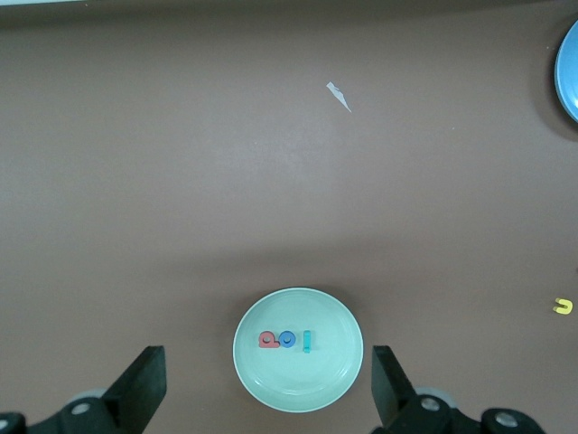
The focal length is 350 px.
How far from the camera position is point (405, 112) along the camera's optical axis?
1.736 ft

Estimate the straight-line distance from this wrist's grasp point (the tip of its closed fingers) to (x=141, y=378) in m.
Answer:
0.059

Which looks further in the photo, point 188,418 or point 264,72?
point 188,418

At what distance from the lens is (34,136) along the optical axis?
1.706 ft

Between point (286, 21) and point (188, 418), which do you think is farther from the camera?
point (188, 418)

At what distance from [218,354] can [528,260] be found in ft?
1.694

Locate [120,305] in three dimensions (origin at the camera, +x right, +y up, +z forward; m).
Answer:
(-0.268, -0.131, 0.544)

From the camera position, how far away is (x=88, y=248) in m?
0.536

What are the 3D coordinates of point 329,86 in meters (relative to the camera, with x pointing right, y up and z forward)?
(0.056, 0.202, 0.523)

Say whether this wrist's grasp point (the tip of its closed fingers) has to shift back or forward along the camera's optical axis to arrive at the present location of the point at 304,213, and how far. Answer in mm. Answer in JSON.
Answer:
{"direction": "forward", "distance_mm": 375}

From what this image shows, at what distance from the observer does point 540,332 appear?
22.13 inches

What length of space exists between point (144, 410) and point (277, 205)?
0.420 m

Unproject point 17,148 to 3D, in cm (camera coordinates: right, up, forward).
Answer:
(-41.2, 10.8, 52.1)

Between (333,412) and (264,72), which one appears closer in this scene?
(264,72)

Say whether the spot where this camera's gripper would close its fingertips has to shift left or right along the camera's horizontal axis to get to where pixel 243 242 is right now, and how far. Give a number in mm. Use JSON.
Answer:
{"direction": "left", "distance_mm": 64}

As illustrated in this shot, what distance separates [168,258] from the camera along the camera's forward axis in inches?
21.25

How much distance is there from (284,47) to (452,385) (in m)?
0.595

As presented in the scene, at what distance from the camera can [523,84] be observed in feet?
1.737

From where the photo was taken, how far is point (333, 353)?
0.552m

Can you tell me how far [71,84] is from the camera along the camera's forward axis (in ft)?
1.689

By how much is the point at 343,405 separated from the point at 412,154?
16.35 inches

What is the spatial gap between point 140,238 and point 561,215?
2.163 feet

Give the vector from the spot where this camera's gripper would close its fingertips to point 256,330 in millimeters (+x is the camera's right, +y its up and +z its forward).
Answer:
(-44, -108, 381)

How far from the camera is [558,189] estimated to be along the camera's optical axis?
0.544 m

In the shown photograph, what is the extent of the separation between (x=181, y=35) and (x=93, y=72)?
141 mm
